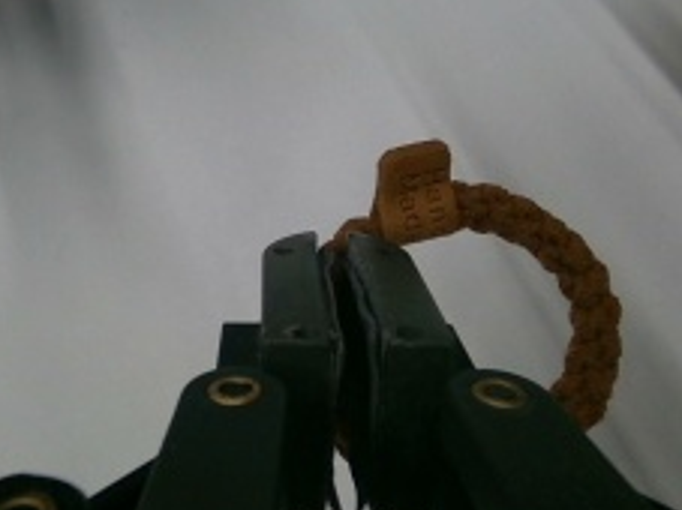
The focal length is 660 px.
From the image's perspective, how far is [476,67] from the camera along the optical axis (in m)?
0.216

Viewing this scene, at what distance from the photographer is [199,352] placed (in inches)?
7.58

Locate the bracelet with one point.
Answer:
[569, 283]

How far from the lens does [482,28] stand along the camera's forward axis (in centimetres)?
22.1

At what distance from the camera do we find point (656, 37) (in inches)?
8.32

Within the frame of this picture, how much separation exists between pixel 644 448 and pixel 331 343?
4.98 inches

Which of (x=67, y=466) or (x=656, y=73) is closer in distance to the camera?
(x=67, y=466)

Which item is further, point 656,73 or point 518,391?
point 656,73

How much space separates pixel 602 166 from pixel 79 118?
176 mm

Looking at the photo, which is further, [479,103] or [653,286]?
[479,103]

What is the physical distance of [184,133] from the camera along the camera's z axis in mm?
222

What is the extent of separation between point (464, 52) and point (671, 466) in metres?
0.134

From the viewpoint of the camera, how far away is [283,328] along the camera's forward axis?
76mm

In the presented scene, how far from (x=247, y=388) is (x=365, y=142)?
5.99 inches

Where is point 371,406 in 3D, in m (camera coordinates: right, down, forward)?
(0.003, 0.017, 0.076)

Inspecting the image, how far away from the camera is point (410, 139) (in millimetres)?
209

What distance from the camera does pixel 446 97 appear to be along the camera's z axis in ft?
0.701

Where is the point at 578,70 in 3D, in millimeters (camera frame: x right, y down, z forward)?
(73, -58, 211)
